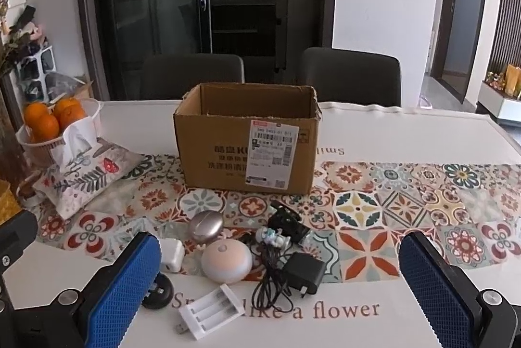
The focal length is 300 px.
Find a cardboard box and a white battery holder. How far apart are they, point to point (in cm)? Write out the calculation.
Cardboard box: at (241, 137), depth: about 47.1 cm
White battery holder: at (220, 306), depth: about 34.2 cm
Offset in the image plane: about 22.4 cm
Depth offset = 47.1 - 34.2 = 12.9 cm
Distance = sqrt(offset in the image plane^2 + depth offset^2) = sqrt(22.4^2 + 12.9^2) = 25.8 cm
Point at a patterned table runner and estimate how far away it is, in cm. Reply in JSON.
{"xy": [482, 215], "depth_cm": 47.8}
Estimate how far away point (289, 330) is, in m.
0.32
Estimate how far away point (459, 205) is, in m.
0.51
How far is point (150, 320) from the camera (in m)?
0.32
